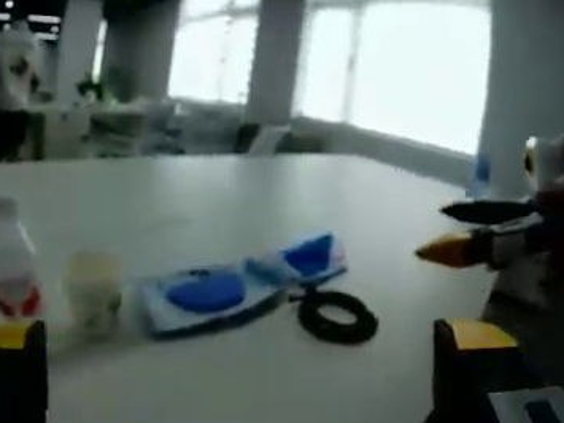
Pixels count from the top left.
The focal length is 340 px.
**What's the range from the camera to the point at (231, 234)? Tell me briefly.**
The depth is 671 mm.

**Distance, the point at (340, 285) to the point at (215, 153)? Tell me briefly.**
My estimate is 2405 mm.

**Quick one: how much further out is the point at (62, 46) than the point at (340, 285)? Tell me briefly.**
3533 mm, approximately.

